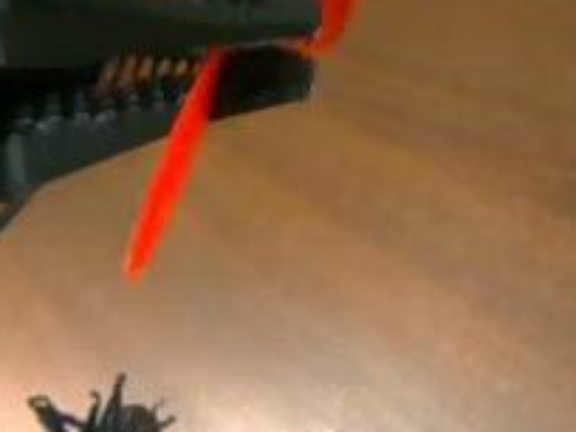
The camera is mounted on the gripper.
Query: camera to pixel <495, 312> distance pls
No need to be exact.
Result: 0.38 meters
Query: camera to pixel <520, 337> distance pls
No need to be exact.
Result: 0.36 meters
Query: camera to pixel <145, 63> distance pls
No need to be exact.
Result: 0.24 meters
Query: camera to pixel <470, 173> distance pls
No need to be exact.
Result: 0.41 meters
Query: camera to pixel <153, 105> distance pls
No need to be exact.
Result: 0.23 meters
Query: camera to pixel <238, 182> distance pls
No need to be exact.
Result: 0.54 meters
